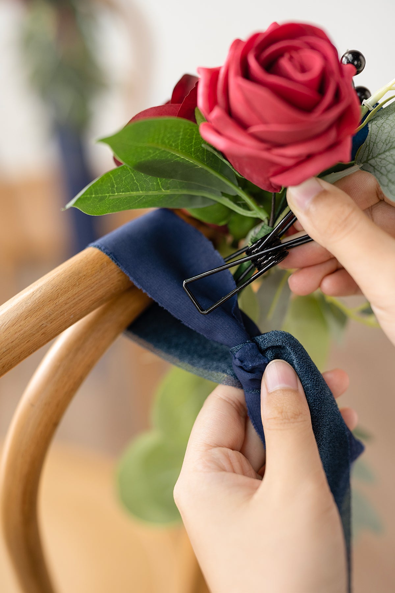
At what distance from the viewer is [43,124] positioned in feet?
4.19

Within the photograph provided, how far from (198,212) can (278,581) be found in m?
0.24

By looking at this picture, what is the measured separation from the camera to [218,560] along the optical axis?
0.23 metres

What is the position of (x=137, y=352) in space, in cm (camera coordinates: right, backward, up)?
(-13, -91, -13)

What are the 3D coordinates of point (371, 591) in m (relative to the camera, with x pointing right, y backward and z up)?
(0.18, -0.43, -0.31)

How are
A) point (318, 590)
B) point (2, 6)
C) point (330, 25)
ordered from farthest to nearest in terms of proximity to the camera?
point (2, 6), point (330, 25), point (318, 590)

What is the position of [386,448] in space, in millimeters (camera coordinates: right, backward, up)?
(203, -440, -162)

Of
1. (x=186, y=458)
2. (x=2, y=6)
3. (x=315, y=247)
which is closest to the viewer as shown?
(x=186, y=458)

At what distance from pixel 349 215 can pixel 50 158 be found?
133cm

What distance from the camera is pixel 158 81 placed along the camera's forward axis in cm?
99

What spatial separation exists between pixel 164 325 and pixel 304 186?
6.6 inches

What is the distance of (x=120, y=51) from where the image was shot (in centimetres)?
122

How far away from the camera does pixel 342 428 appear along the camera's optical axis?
29 centimetres

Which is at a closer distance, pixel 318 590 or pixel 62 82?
pixel 318 590

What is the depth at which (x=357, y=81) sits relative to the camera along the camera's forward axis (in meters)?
0.60

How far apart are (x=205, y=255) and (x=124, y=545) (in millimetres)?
683

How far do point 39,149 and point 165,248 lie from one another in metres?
1.29

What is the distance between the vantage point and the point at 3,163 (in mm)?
1438

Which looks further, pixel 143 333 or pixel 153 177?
pixel 143 333

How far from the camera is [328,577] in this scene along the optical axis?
0.23 metres

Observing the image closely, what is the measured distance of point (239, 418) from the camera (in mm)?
294

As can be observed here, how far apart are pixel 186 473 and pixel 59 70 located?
1.25 meters

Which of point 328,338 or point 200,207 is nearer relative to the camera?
point 200,207
